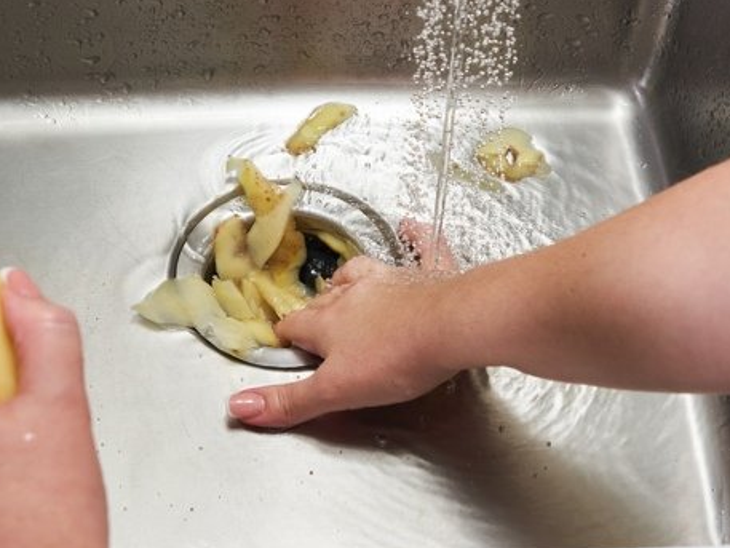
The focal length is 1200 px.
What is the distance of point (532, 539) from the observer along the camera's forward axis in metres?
0.76

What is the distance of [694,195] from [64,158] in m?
0.51

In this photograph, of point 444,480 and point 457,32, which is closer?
point 444,480

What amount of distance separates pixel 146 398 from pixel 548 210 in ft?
1.09

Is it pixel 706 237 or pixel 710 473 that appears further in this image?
pixel 710 473

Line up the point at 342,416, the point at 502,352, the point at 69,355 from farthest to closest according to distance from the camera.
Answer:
the point at 342,416 > the point at 502,352 > the point at 69,355

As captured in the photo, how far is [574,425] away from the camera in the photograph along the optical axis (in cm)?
81

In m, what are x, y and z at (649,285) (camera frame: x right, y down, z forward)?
(0.14, 0.01, 0.58)

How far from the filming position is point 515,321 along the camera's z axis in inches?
26.2

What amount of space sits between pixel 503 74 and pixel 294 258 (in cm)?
22

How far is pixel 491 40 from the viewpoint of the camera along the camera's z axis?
0.93 m

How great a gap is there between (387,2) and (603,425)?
36 centimetres

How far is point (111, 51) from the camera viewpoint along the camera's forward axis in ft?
3.01

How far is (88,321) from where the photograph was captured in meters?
0.84

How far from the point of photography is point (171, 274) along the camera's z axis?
0.86 metres

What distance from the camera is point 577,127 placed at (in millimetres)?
952

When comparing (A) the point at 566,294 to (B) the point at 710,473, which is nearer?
(A) the point at 566,294

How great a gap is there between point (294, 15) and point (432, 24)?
11 centimetres

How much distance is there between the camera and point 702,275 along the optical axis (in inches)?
22.1

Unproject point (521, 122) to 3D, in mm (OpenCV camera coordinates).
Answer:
(123, -119, 951)

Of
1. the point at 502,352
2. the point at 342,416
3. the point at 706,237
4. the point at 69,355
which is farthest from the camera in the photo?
the point at 342,416

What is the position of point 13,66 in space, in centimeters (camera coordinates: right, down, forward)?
(-27, -16, 91)

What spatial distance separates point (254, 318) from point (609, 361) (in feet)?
1.00
